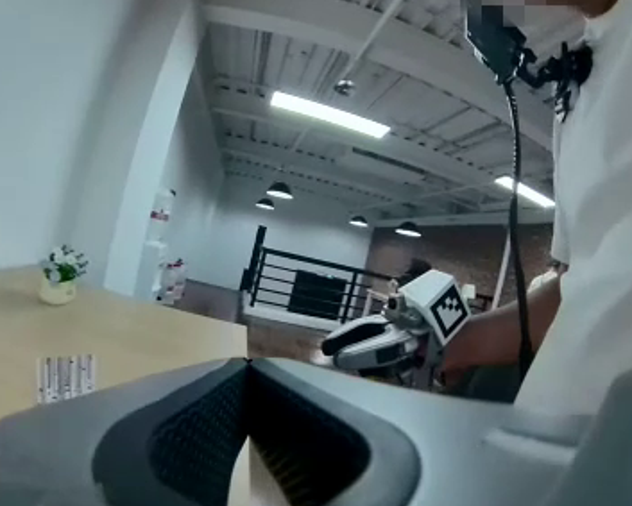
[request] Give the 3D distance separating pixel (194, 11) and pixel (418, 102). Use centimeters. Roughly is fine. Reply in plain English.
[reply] From pixel (194, 11) to pixel (418, 102) it is 209 cm.
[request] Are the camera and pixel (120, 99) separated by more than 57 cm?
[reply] yes
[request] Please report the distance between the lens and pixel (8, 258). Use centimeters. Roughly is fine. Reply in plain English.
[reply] The image puts pixel (8, 258) at a depth of 58 cm.
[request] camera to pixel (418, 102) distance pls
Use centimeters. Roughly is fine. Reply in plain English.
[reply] Looking through the camera, pixel (418, 102) is about 238 cm away.
